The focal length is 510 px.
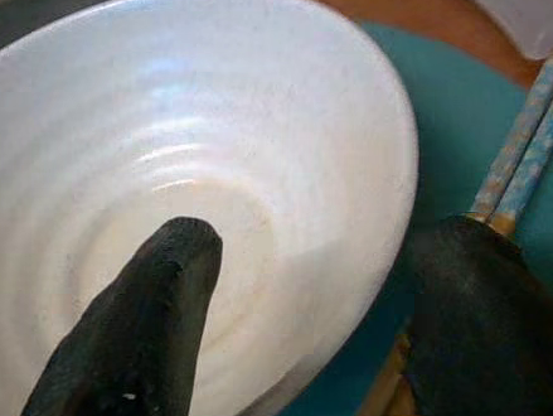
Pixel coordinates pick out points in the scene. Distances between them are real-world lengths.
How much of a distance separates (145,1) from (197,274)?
0.398ft

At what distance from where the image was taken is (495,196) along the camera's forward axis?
144 mm

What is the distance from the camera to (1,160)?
0.180 meters

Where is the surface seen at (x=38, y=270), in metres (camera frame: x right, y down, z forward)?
(-0.084, 0.022, 0.179)

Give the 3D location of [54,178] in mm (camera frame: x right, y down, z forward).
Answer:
(-83, -11, 188)

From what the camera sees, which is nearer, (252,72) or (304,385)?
(304,385)

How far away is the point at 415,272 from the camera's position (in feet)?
0.305

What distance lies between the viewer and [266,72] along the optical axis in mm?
166

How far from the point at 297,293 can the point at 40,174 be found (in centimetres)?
10.9

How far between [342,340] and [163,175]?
4.49 inches

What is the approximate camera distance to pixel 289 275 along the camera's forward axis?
0.496ft

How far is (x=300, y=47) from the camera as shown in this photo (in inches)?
6.02

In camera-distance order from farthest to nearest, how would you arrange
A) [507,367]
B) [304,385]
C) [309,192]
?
[309,192] > [304,385] > [507,367]

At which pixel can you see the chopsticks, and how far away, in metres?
(527, 136), 0.153 metres

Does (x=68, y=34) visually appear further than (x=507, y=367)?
Yes

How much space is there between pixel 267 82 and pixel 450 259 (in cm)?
10.2

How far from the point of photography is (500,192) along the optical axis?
0.474 feet

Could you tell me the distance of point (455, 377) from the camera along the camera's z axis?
0.077m
